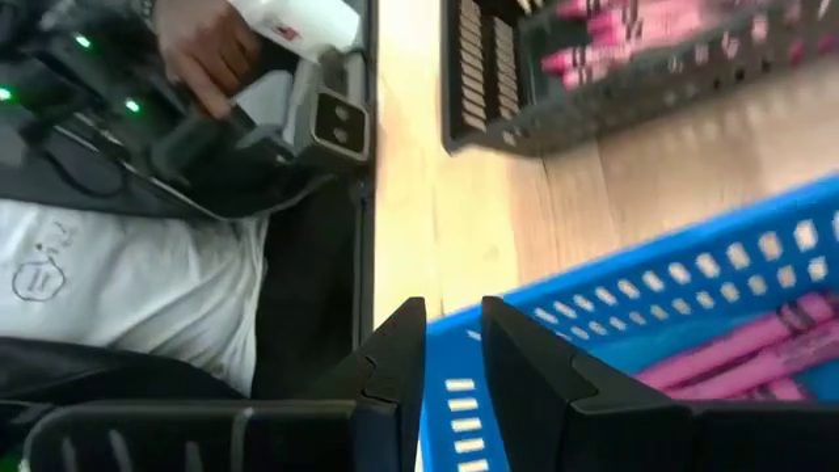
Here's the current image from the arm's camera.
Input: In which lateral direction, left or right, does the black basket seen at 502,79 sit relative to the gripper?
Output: right
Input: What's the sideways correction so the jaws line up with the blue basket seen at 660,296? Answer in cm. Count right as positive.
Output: +6.3
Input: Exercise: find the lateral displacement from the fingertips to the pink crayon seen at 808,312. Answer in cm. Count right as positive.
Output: +10.1
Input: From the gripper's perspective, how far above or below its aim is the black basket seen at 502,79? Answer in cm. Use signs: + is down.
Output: -5.6
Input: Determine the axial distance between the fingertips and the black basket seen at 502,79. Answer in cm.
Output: 12.8
